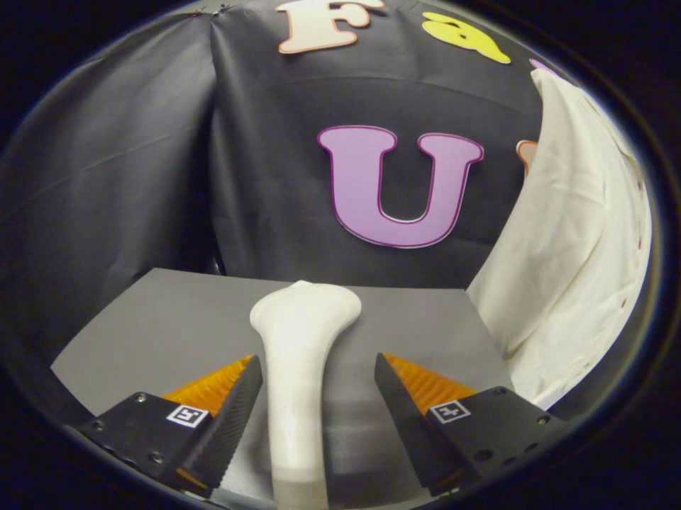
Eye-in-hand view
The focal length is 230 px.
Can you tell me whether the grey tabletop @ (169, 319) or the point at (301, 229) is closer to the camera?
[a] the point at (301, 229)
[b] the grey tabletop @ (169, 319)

b

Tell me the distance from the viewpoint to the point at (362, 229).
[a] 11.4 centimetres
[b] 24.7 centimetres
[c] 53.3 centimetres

c

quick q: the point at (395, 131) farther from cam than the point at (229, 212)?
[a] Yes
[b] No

b

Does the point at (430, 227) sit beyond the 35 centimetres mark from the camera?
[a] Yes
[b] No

a

